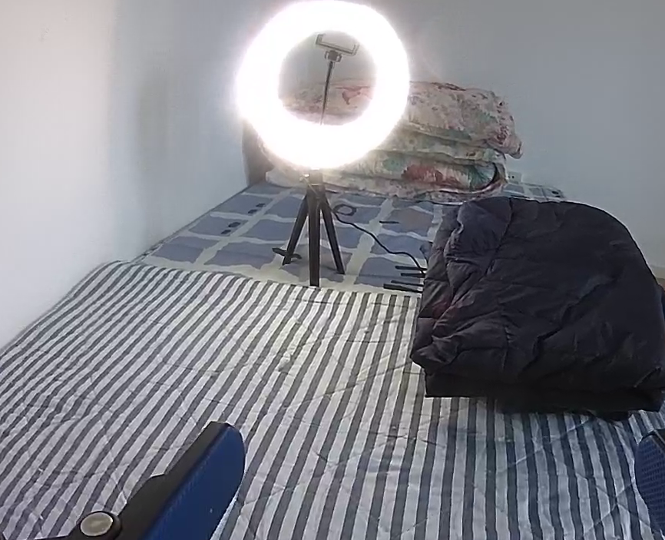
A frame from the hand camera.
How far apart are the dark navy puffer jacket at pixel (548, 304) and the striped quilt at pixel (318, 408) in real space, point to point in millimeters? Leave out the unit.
283
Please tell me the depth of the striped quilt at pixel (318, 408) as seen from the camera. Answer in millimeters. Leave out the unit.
524
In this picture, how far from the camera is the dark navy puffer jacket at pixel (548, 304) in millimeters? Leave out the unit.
472
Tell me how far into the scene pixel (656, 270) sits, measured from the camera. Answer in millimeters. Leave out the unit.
1645
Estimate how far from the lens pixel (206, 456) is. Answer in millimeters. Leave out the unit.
97
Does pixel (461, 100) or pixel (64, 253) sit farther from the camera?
pixel (461, 100)
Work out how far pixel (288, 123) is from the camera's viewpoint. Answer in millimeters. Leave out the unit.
739
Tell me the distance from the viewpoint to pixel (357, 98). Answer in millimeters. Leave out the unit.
1232
